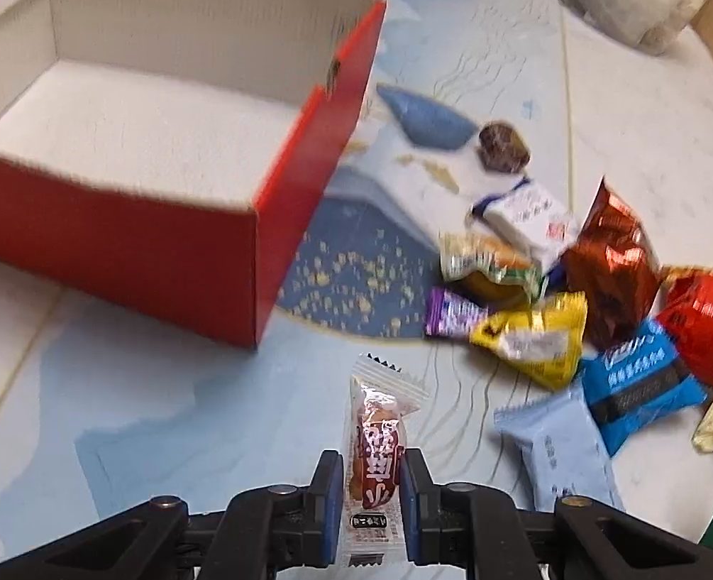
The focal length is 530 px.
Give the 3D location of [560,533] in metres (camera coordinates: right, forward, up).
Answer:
(0.038, 0.086, -0.045)

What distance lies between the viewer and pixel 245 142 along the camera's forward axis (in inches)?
13.90

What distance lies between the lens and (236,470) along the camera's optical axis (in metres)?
0.233

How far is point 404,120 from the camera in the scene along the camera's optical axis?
401mm

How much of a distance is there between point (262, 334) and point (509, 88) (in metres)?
0.345

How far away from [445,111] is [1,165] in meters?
0.336

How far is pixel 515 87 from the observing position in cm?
46.8

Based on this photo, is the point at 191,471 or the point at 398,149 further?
the point at 398,149

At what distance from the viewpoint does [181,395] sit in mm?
248

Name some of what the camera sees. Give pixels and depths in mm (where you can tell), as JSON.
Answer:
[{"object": "white packet", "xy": [531, 218], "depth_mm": 339}, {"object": "pale blue packet", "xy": [559, 445], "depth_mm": 245}, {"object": "yellow packet", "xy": [538, 339], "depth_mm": 266}, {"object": "clear-wrapped red snack stick", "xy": [375, 445]}, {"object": "open red box", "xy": [91, 147], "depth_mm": 330}]

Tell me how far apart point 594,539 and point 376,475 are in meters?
0.073

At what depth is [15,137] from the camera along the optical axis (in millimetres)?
326

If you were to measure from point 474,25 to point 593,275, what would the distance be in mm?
383

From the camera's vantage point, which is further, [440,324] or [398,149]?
[398,149]

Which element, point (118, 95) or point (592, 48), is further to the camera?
point (592, 48)

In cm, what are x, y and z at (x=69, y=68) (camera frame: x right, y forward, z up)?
(-24.3, 37.7, 19.3)

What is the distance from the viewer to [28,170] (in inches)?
7.10

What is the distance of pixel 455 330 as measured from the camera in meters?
0.284
